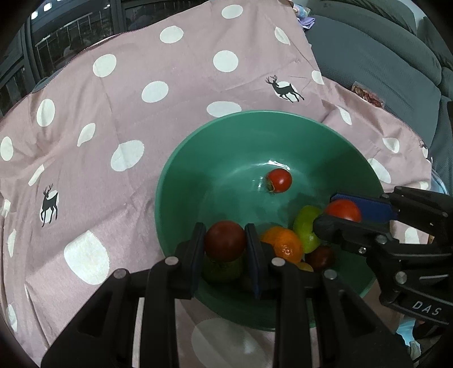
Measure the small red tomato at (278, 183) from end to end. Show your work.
Real size ≈ 2.9 cm
Endpoints: (278, 168), (278, 193)
Apparent size = 193 - 168 = 25 px
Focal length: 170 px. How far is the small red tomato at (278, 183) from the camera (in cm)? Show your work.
Distance = focal length × real size / apparent size = 170 × 2.9 / 25 = 19.7 cm
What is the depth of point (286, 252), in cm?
13.2
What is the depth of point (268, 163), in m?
0.220
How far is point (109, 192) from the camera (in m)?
0.212
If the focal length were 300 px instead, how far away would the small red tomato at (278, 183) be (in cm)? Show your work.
Distance = focal length × real size / apparent size = 300 × 2.9 / 25 = 34.8 cm
